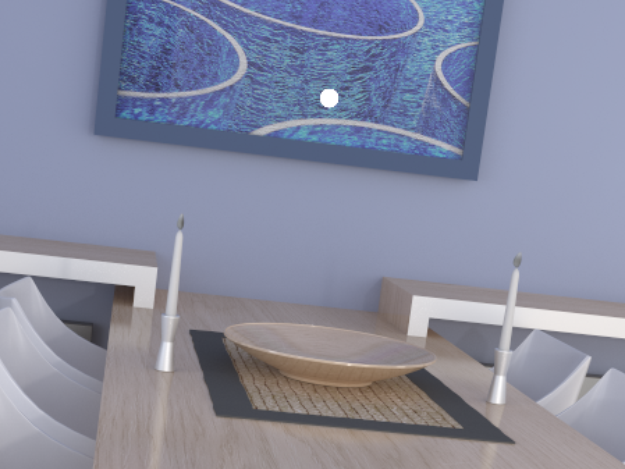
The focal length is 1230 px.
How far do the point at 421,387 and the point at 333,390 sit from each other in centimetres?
26

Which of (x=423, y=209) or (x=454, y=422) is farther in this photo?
(x=423, y=209)

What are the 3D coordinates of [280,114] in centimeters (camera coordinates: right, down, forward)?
(-10, -38, 399)

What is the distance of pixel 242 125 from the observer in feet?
13.0

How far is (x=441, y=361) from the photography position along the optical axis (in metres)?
3.31

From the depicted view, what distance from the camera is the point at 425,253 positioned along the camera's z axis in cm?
417

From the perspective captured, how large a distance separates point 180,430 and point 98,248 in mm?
1823

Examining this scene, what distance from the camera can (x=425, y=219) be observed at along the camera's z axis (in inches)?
164

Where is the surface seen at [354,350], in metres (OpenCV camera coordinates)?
(0.10, 0.28, 3.01)

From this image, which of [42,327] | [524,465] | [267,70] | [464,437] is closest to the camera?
[524,465]

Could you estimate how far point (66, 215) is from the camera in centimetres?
399

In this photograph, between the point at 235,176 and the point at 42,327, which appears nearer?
the point at 42,327

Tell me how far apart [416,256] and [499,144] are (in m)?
0.46

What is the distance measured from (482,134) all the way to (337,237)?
1.89ft

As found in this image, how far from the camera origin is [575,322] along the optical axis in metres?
3.78

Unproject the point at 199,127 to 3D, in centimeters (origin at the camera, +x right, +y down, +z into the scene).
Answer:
(-36, -34, 396)

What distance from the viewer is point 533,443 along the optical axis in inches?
96.2

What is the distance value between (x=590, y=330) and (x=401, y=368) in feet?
4.30

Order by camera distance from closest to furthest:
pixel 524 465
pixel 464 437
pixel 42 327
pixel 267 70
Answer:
1. pixel 524 465
2. pixel 464 437
3. pixel 42 327
4. pixel 267 70

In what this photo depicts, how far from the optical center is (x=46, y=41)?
12.9ft

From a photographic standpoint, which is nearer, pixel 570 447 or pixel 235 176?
pixel 570 447

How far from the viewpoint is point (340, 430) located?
233cm

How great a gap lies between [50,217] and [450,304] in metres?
1.31
